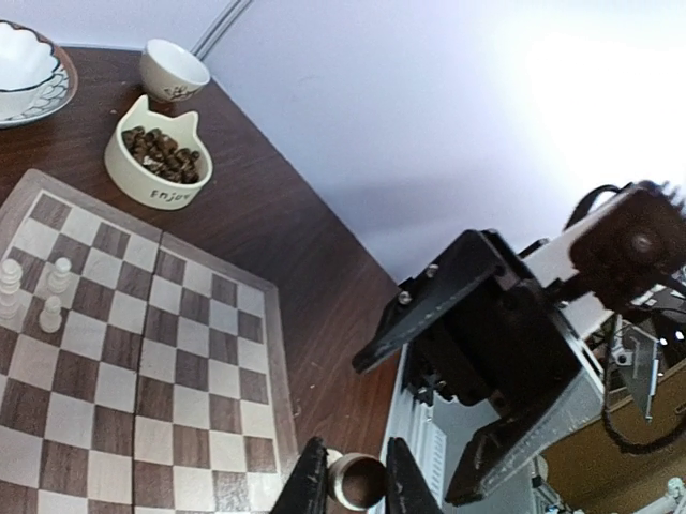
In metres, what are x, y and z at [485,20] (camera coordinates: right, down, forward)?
(0.250, -0.466, 0.542)

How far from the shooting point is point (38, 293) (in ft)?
0.592

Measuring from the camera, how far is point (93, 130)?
0.324 m

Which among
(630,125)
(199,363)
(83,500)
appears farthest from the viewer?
(630,125)

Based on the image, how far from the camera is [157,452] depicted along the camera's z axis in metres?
0.191

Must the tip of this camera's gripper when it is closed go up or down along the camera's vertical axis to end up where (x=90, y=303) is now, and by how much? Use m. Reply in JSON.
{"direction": "up", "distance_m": 0.027}

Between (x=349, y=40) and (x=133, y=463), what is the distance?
2.417 ft

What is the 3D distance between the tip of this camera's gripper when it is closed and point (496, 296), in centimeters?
10.1

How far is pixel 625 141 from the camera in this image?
0.553 meters

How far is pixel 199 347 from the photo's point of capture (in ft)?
0.890

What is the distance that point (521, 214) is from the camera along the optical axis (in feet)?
2.190

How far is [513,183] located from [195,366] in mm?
638

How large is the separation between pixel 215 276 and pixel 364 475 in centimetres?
28.5

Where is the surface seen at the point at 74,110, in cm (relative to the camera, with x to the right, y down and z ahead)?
(-32.8, -18.5, 31.0)

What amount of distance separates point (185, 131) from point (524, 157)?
0.590 meters

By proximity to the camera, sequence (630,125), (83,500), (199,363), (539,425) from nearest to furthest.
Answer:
1. (539,425)
2. (83,500)
3. (199,363)
4. (630,125)

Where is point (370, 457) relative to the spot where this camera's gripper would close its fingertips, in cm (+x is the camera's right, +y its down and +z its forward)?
(0.4, -0.2, -0.6)

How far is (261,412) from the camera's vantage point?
0.280m

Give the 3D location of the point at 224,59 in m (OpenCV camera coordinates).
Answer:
(-0.289, -0.469, 0.687)

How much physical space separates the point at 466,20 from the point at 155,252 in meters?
0.653

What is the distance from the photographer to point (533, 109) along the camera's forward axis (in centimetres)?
58.6

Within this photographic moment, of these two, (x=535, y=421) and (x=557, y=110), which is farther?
(x=557, y=110)

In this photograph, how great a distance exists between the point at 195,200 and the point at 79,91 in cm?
22.5

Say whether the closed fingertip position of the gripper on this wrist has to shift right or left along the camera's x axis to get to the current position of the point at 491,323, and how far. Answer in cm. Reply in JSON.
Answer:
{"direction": "right", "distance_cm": 6.6}

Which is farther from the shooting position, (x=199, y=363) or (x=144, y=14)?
(x=144, y=14)

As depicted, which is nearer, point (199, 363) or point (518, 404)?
point (518, 404)

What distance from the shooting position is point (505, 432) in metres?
0.139
